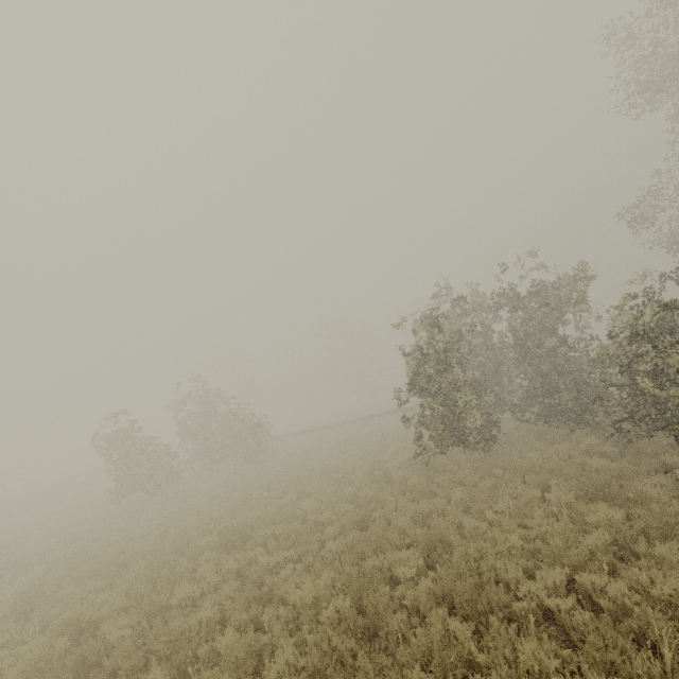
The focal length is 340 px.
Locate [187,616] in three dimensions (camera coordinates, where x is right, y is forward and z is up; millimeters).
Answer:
(-3027, 6750, -5516)

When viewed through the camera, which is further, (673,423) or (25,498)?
(25,498)

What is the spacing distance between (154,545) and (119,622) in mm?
4484

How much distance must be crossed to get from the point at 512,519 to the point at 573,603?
2849 millimetres

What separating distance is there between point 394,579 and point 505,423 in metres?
11.2

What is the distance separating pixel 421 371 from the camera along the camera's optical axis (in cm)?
999

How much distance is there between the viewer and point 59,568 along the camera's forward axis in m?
11.6

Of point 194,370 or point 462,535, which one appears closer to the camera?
point 462,535

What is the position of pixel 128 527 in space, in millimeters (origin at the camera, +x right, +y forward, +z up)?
(-9009, 14523, -8056)

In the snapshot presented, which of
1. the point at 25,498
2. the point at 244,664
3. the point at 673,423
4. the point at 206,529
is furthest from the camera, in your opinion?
the point at 25,498

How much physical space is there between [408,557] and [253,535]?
558 cm

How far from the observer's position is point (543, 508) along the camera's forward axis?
8.18 metres

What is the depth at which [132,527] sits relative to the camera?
15.8 meters

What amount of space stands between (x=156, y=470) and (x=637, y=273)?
26.4 meters

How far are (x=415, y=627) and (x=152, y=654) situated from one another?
4.90 meters

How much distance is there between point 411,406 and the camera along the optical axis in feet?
109

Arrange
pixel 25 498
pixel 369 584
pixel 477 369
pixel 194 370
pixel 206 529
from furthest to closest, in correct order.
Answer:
pixel 194 370 → pixel 25 498 → pixel 477 369 → pixel 206 529 → pixel 369 584

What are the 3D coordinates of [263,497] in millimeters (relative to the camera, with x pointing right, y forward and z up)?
(-3215, 14391, -6678)

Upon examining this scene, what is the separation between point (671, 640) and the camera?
4.03 metres

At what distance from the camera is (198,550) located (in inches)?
399

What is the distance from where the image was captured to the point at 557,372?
13227 millimetres

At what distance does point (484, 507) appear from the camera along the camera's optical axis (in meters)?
8.36
